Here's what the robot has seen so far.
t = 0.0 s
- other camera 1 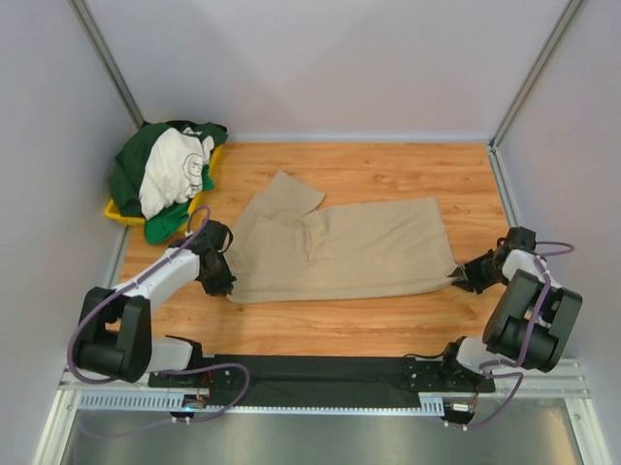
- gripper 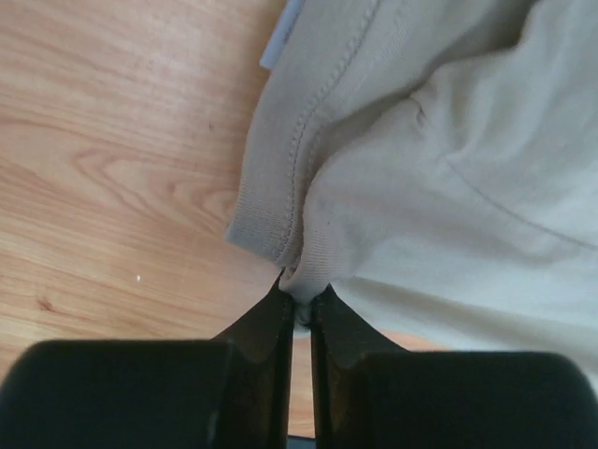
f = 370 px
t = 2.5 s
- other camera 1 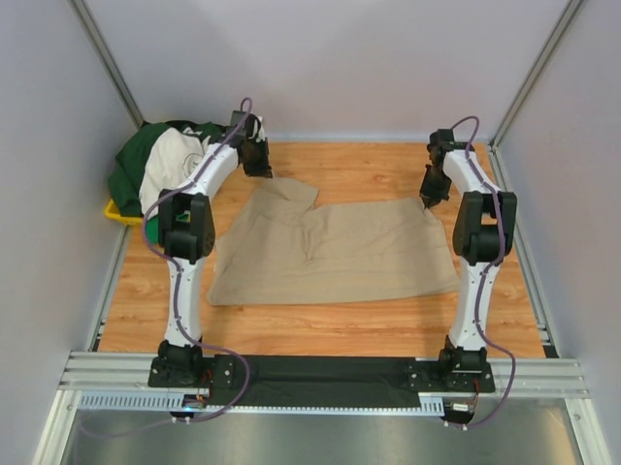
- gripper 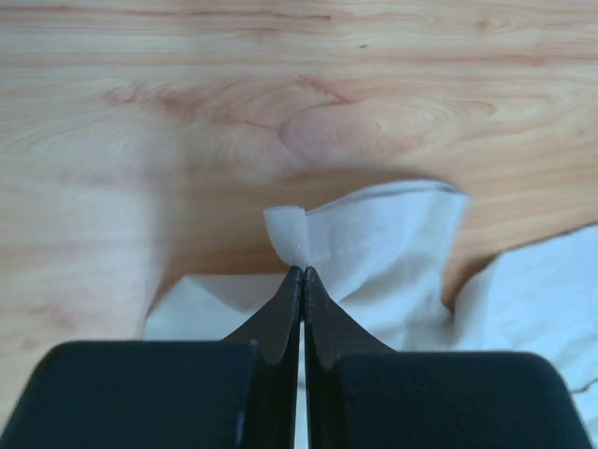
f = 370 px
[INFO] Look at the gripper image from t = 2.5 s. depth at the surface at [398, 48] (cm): 20.7
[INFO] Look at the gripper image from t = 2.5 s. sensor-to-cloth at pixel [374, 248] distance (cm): 23.6
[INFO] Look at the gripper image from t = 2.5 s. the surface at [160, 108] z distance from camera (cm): 17.8
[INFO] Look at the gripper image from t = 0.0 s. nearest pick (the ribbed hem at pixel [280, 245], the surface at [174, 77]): surface at [174, 77]
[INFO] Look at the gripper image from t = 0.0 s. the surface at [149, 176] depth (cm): 12.5
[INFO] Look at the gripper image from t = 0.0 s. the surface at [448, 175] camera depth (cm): 12.6
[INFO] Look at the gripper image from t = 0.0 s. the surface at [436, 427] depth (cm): 2.9
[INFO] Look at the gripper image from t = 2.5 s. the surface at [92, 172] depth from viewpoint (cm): 17.7
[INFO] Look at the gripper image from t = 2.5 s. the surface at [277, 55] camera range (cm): 18.8
